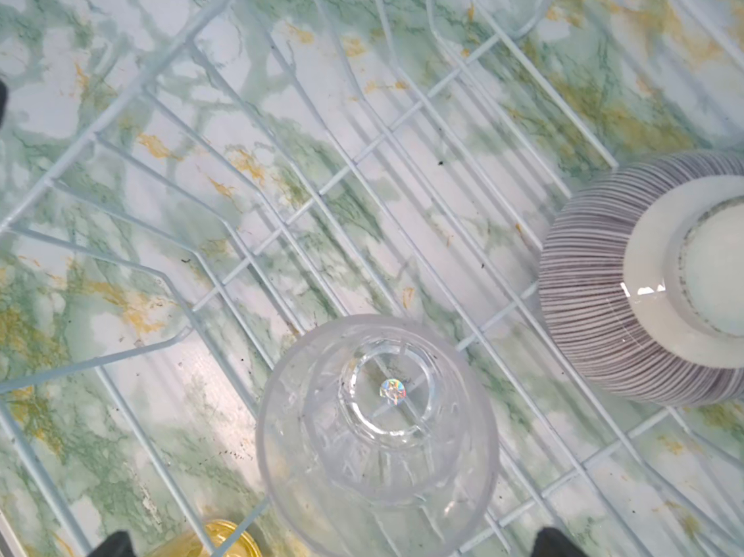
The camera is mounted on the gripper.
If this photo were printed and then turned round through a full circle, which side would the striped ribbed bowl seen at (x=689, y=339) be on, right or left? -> right
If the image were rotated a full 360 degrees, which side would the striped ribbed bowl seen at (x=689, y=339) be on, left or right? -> right
